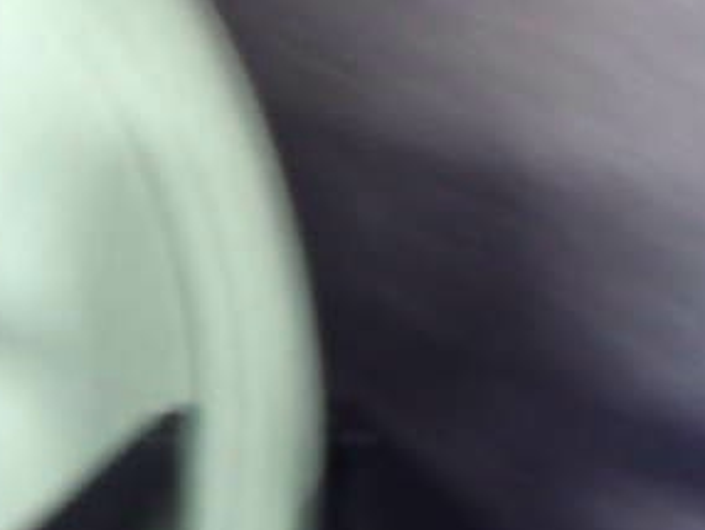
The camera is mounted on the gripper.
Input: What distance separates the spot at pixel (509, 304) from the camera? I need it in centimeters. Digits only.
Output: 13.8
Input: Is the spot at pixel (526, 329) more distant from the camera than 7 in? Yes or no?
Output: No
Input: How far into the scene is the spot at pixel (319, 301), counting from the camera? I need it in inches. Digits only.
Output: 5.7
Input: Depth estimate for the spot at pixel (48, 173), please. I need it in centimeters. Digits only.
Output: 14.8
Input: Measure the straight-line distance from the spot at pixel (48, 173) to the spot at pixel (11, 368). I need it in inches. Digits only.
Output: 1.1
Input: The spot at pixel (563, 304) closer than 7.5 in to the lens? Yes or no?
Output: Yes
